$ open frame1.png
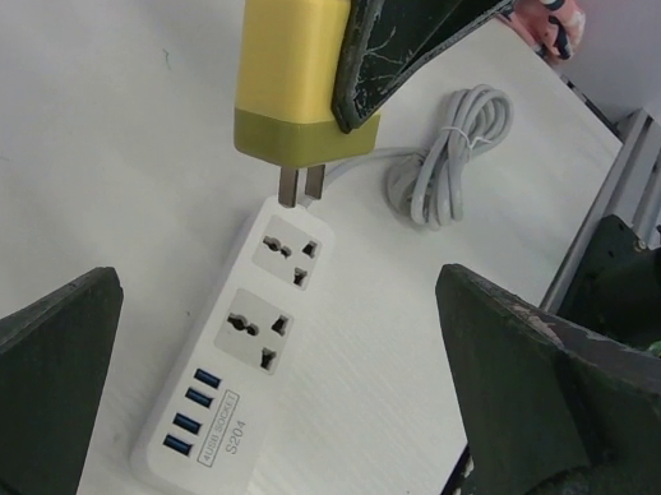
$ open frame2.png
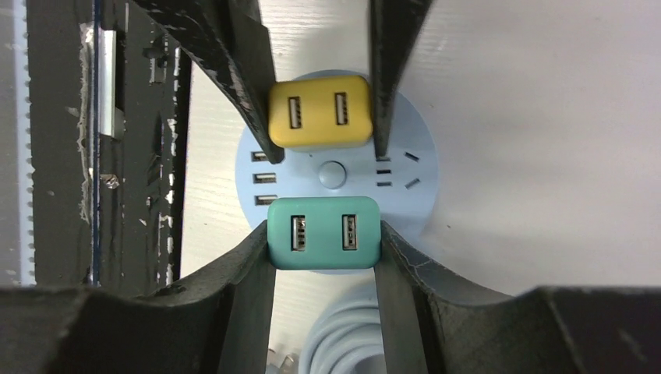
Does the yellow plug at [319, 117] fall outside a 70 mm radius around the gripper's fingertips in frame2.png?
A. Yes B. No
B.

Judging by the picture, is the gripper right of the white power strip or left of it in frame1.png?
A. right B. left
A.

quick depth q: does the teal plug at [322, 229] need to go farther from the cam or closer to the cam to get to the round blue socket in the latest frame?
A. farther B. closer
A.

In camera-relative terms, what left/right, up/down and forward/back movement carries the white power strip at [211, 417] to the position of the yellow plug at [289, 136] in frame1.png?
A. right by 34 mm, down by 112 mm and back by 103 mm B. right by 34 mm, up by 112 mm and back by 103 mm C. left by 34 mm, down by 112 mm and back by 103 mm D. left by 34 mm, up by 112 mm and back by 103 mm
B.

